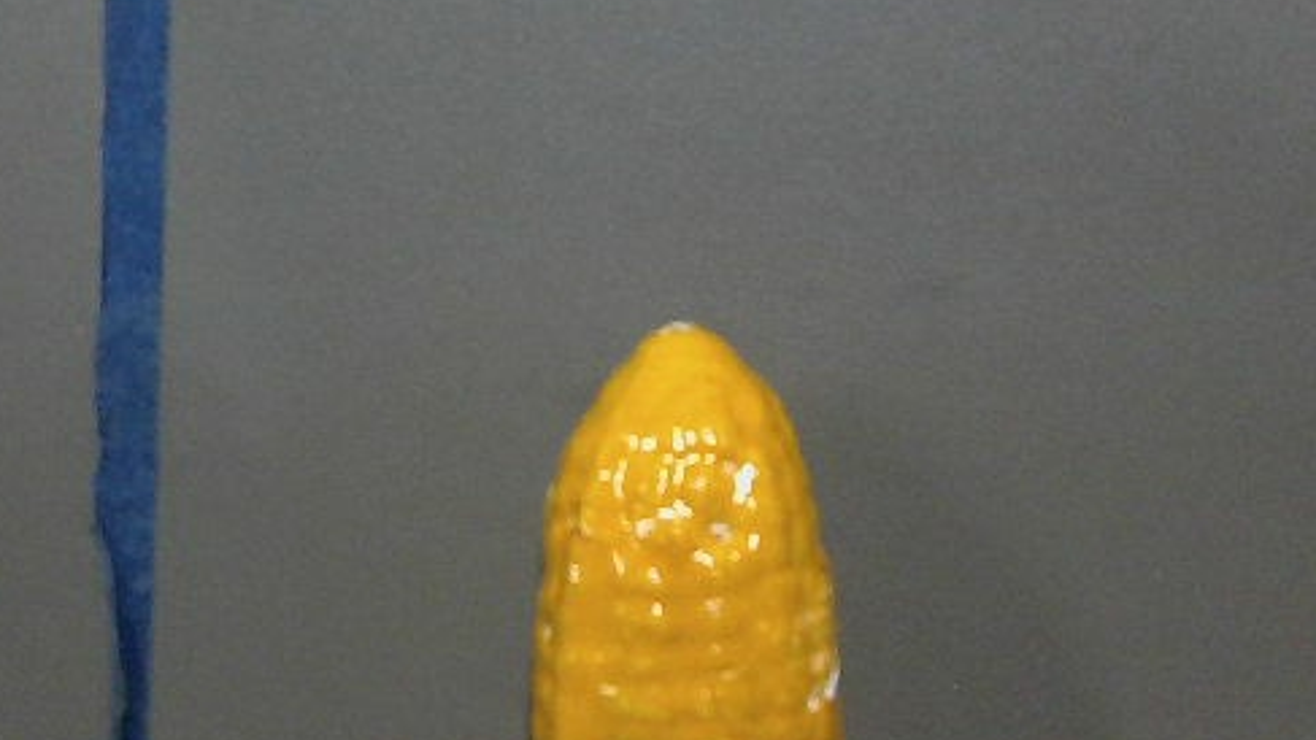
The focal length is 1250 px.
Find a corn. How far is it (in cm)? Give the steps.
Location: (685, 665)
Edge pixels: (539, 615), (833, 615)
Apparent size = 833 - 539 = 294 px
Real size ≈ 3.5 cm
Distance = focal length × real size / apparent size = 1250 × 3.5 / 294 = 14.9 cm
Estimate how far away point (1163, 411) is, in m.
0.177
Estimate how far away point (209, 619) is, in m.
0.188
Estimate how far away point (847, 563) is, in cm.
18.1
